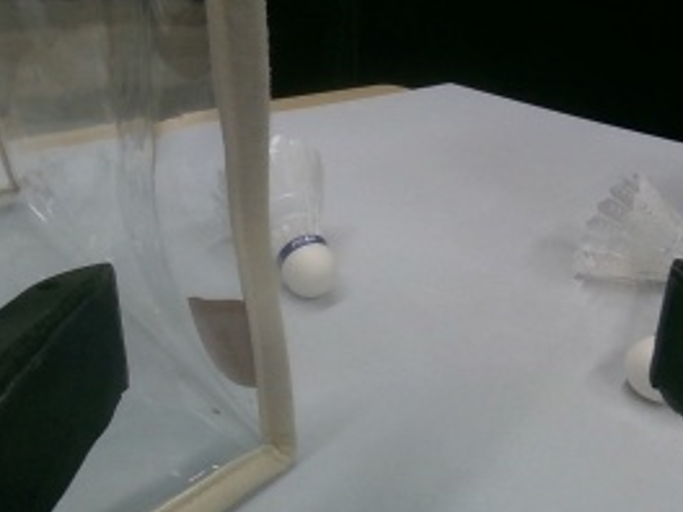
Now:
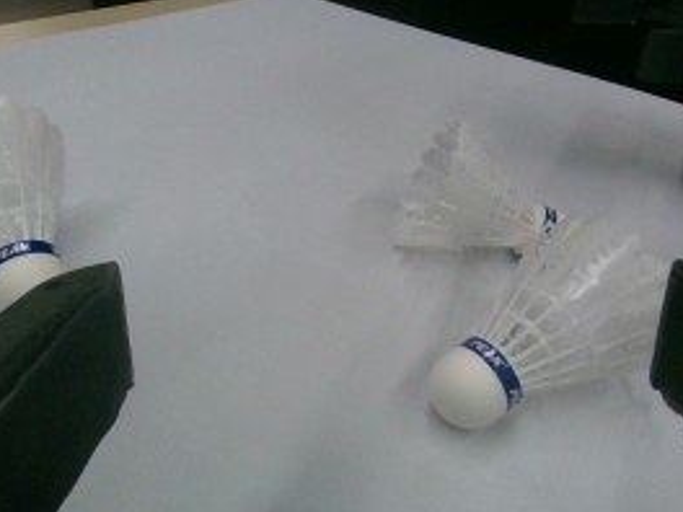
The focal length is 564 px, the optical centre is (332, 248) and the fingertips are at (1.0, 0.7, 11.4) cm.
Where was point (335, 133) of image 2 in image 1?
[510, 191]
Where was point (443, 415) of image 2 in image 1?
[637, 388]
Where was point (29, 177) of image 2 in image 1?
[311, 193]
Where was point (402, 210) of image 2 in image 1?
[579, 250]
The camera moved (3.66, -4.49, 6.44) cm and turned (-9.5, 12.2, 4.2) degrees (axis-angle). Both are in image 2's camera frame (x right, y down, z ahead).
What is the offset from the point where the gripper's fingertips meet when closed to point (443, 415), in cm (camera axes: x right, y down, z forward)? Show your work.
Same point in image 1: (637, 388)
Lens distortion: small
Without the rotation = (637, 388) rotated by (9.5, -12.2, -4.2) degrees = (496, 268)
Shift in y = 268 − 415 = -147 px
Pixels from centre = 268 − 248 = 20 px
Depth = (focal length × move down − pixels from centre × move ahead) / shift = (564 × (-4.49) − 20 × 6.44) / (-147) = (-2532.36 − 128.8) / (-147) = -2661.16 / (-147) = 18.1 cm
Right of the camera = (x − centre x) × depth / focal length = (443 − 332) × 18.1 / 564 = 3.6 cm
Down from the camera = (y − centre y) × depth / focal length = (415 − 248) × 18.1 / 564 = 5.4 cm
Offset = (right, down, depth) − fingertips = (3.6, 5.4, 18.1) − (1.0, 0.7, 11.4) = (2.6, 4.7, 6.7) cm
Between the fingers? no
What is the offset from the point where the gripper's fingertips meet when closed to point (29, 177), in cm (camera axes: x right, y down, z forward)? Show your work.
Same point in image 1: (311, 193)
Lens distortion: small
Without the rotation = (311, 193) rotated by (9.5, -12.2, -4.2) degrees = (177, 99)
Shift in x = 177 − 29 = 148 px
Pixels from centre = 177 − 332 = -155 px
Depth = (focal length × move right − pixels from centre × move ahead) / shift = (564 × 3.66 − (-155) × 6.44) / 148 = (2064.24 − (-998.2)) / 148 = 3062.44 / 148 = 20.7 cm
Right of the camera = (x − centre x) × depth / focal length = (29 − 332) × 20.7 / 564 = -11.1 cm
Down from the camera = (y − centre y) × depth / focal length = (177 − 248) × 20.7 / 564 = -2.6 cm
Offset = (right, down, depth) − fingertips = (-11.1, -2.6, 20.7) − (1.0, 0.7, 11.4) = (-12.1, -3.3, 9.3) cm
Between the fingers? no
